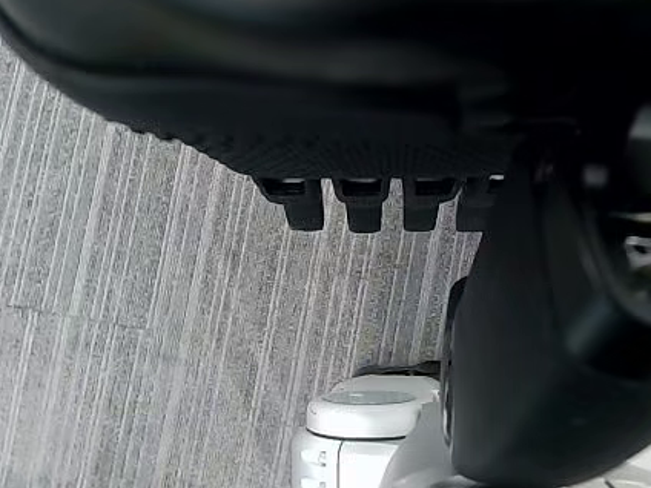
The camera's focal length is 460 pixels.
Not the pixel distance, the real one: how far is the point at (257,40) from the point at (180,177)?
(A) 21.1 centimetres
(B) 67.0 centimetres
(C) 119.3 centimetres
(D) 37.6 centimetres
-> (B) 67.0 centimetres
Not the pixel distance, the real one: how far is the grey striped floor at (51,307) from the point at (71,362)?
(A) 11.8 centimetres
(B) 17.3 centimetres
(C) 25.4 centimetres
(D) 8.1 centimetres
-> (D) 8.1 centimetres
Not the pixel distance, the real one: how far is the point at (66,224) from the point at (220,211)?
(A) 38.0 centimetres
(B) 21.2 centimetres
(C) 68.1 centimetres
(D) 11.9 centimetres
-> (B) 21.2 centimetres
